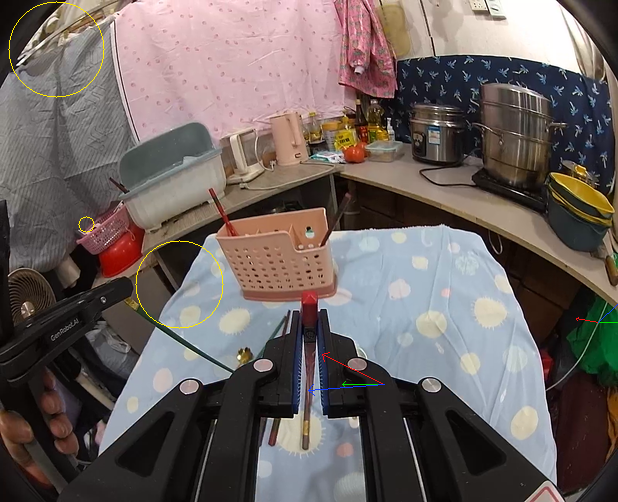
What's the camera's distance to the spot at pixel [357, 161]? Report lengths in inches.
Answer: 38.8
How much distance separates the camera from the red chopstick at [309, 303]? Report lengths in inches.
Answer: 4.1
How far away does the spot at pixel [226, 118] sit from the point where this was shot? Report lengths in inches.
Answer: 35.3
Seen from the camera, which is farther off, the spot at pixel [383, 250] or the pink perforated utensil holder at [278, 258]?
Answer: spot at pixel [383, 250]
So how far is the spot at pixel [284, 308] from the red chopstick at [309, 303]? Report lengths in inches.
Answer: 13.1
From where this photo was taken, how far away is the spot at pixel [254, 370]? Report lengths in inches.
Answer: 2.8
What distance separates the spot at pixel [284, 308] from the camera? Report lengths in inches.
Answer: 16.8
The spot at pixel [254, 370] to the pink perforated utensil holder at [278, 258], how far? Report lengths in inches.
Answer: 12.5
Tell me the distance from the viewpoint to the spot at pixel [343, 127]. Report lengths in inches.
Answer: 41.3
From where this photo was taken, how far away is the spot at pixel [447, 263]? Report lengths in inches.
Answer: 16.3
